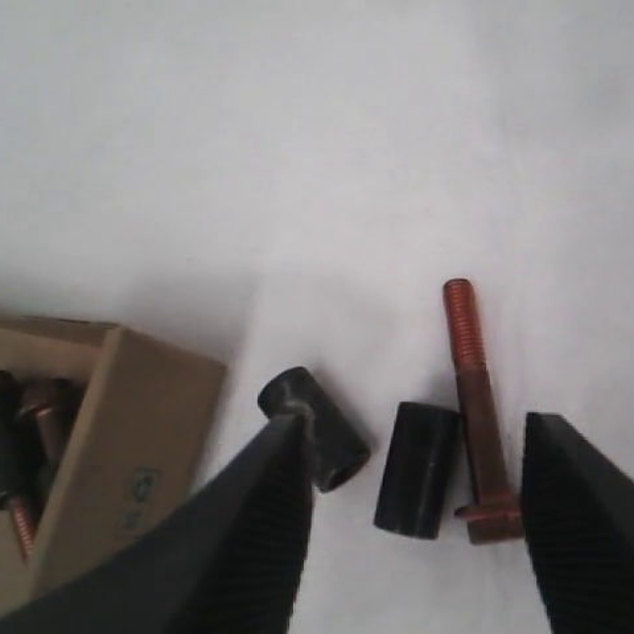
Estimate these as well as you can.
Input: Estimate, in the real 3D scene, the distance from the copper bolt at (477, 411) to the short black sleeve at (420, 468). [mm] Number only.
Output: 23
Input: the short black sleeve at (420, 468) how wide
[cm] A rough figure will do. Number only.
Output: 2
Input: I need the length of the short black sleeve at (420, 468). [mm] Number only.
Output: 36
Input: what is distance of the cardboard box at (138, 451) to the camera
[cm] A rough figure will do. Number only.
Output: 18
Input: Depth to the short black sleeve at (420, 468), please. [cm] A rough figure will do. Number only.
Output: 18
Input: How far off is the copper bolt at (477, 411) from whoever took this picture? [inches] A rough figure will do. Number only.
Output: 7
